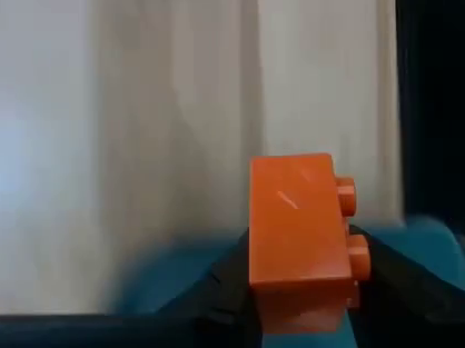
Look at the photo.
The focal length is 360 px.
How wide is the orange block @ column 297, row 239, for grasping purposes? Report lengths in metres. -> 0.03m
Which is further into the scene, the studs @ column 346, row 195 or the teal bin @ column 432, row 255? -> The teal bin
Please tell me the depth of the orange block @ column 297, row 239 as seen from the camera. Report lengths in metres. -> 0.08m
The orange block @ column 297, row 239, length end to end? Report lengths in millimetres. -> 44mm
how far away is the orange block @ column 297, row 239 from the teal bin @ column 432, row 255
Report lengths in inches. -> 7in
